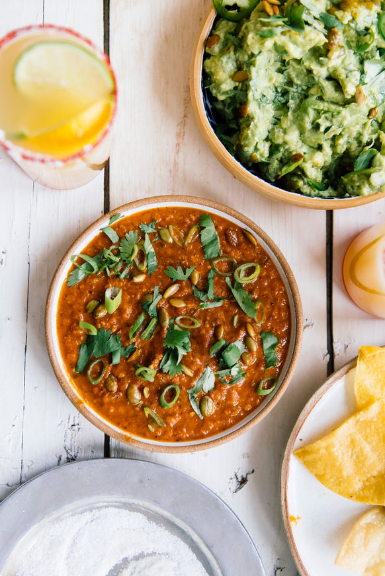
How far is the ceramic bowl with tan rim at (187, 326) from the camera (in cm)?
64.2
